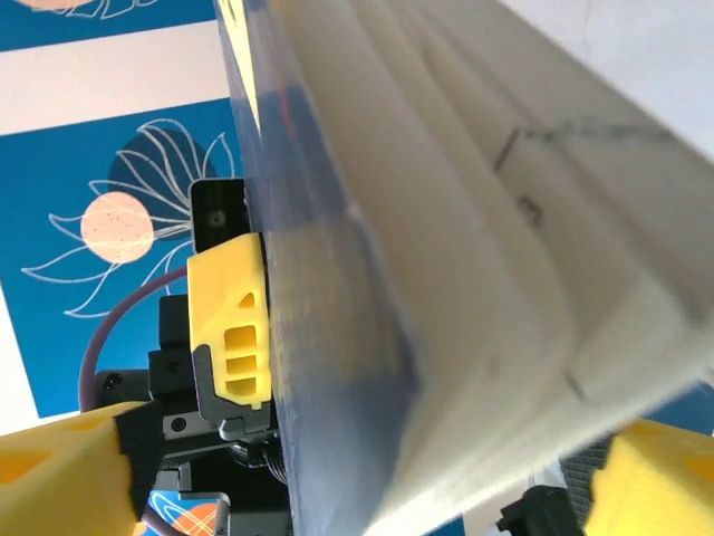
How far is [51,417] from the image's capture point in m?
0.620

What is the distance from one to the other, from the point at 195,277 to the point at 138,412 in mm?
65

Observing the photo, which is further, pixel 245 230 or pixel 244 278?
pixel 245 230

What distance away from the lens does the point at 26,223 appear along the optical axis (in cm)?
60.4

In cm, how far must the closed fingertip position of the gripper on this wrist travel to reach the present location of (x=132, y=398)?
19.2

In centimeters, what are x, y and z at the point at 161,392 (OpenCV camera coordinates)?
(-8.1, 5.3, 18.3)

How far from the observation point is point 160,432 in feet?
0.299

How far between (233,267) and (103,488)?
76mm

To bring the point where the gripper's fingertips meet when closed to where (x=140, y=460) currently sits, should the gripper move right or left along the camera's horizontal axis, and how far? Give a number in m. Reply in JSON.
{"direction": "left", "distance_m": 0.042}

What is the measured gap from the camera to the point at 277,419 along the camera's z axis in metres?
0.178

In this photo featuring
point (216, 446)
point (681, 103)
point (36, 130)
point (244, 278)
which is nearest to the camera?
point (244, 278)

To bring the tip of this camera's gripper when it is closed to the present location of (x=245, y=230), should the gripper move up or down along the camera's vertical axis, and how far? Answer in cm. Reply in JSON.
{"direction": "up", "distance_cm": 5.3}

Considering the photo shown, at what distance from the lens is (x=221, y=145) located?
2.062 feet

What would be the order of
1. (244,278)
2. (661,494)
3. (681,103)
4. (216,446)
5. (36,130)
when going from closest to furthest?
(661,494) < (244,278) < (216,446) < (681,103) < (36,130)

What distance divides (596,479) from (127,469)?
8.4 cm

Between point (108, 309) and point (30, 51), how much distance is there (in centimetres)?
36.2

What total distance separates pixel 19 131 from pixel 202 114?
24.4 centimetres

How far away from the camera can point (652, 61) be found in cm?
33.0

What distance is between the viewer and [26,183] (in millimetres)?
599

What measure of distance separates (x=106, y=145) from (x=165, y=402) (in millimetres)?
548

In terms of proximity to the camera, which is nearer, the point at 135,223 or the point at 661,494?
the point at 661,494

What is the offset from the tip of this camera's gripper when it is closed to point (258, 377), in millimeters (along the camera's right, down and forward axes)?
(-35, 5, 60)

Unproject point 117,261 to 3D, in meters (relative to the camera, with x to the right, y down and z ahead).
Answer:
(-0.338, -0.006, 0.623)

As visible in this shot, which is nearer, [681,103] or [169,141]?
[681,103]

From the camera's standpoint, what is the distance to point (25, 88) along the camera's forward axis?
0.585m

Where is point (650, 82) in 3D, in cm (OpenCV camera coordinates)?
(23.0, -14.2, 33.5)

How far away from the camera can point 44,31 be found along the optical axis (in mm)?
582
